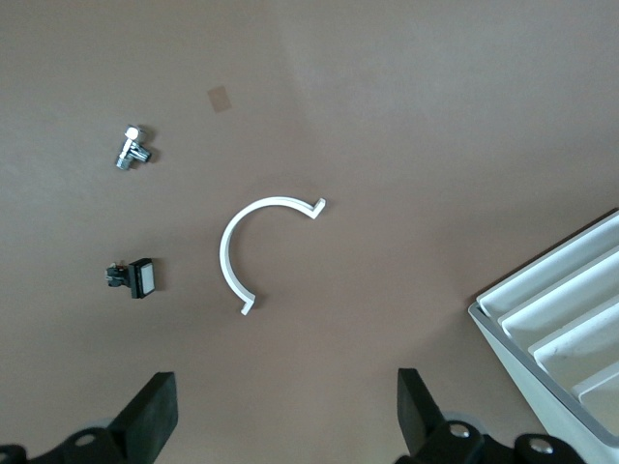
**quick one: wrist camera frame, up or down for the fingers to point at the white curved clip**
up

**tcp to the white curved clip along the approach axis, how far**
approximately 13.8 inches

